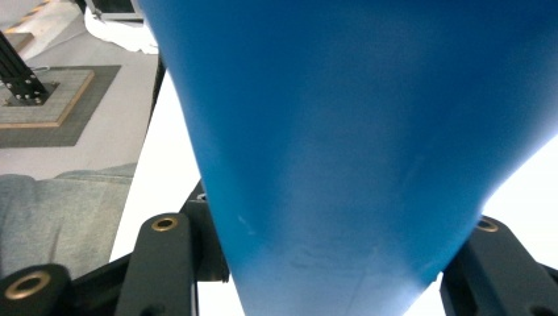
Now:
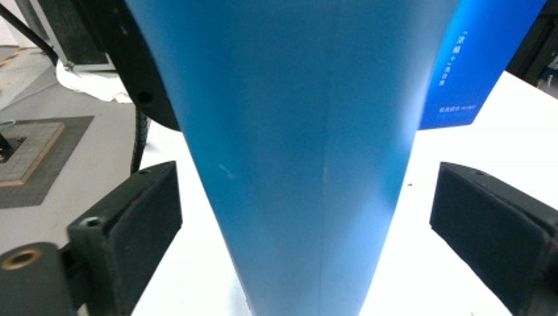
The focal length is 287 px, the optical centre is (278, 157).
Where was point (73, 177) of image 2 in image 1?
[102, 122]
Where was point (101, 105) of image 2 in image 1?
[128, 56]
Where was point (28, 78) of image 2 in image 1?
[59, 25]
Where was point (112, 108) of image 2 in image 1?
[138, 58]
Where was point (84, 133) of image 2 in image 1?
[112, 82]
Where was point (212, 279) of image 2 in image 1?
hidden
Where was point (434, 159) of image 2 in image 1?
hidden
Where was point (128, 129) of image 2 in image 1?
[153, 80]
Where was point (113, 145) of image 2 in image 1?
[139, 94]
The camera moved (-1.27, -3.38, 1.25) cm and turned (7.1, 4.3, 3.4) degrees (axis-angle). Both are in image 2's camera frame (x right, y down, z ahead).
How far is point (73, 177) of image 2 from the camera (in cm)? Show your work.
In image 1: (102, 122)
Lens distortion: small
Corrected for the turn = (102, 122) rotated by (-7.1, -4.3, -3.4) degrees = (71, 168)
Parallax in y = 168 - 177 = -9 px, too small to triangulate
Estimated depth ~ 117.8 cm
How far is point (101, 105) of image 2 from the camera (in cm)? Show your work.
In image 1: (128, 56)
Lens distortion: small
Corrected for the turn = (128, 56) rotated by (-7.1, -4.3, -3.4) degrees = (100, 101)
Parallax in y = 101 - 105 = -4 px, too small to triangulate
Estimated depth ~ 161.8 cm
